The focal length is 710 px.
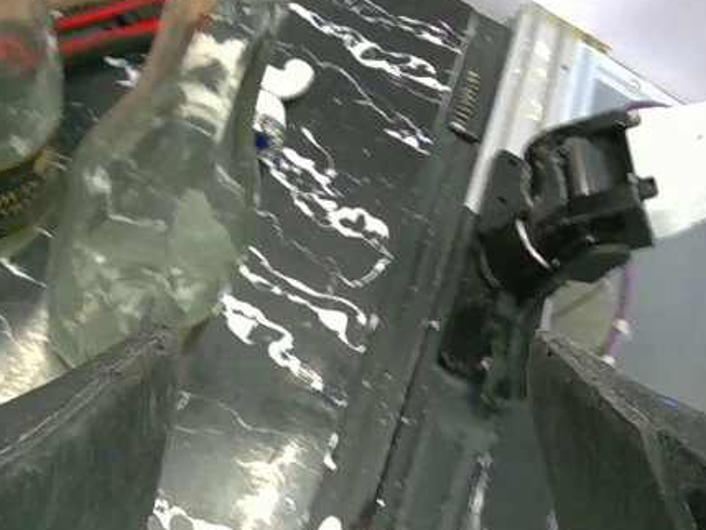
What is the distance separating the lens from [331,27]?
0.570 meters

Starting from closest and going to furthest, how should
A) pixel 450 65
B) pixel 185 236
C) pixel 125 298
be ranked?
pixel 185 236
pixel 125 298
pixel 450 65

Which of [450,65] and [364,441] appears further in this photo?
[450,65]

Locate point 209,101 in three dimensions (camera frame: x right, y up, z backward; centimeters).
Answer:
(-4.2, 4.8, -20.9)

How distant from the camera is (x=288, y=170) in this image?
0.498m

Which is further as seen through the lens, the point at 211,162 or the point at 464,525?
the point at 464,525

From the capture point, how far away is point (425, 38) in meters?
0.605

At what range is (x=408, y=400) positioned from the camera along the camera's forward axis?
1.521ft

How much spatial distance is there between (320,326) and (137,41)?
0.752ft

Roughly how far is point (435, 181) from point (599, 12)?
0.273 m

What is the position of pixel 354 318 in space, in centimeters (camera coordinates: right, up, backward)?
(0.1, -3.5, -47.0)

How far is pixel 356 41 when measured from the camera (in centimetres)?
57.3

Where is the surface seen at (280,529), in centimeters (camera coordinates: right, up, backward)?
(-4.0, -14.7, -39.9)

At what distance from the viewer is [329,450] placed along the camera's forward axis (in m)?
0.429

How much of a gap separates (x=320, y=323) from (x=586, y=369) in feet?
1.144

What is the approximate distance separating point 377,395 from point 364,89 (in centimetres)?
24.1

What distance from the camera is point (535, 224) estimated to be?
16.60 inches

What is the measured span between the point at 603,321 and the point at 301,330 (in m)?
0.245

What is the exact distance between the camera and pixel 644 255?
598 mm

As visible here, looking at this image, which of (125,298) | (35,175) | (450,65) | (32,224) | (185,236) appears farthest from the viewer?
(450,65)

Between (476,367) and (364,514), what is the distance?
0.126 metres

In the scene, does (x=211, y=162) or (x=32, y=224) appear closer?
(x=211, y=162)

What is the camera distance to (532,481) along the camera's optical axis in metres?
0.469
